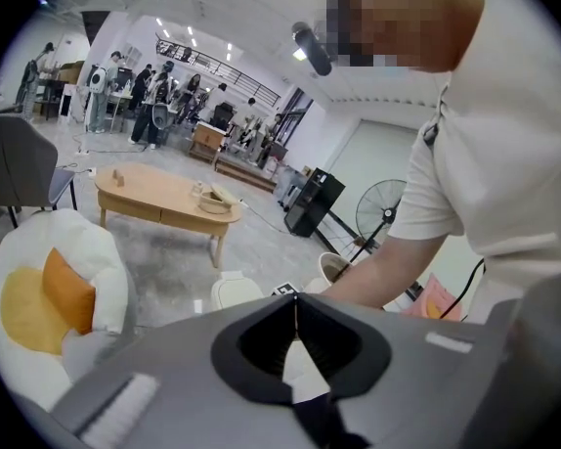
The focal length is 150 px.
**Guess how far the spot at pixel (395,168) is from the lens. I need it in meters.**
1.968 m, roughly.

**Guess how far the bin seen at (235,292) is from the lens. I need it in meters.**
0.580 m, roughly.

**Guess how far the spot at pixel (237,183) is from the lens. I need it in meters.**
2.934 m, roughly.

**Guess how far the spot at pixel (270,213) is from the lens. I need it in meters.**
2.482 m, roughly.

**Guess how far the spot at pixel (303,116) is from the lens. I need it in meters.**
4.610 m, roughly.

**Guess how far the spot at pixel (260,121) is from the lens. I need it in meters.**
3.457 m, roughly.

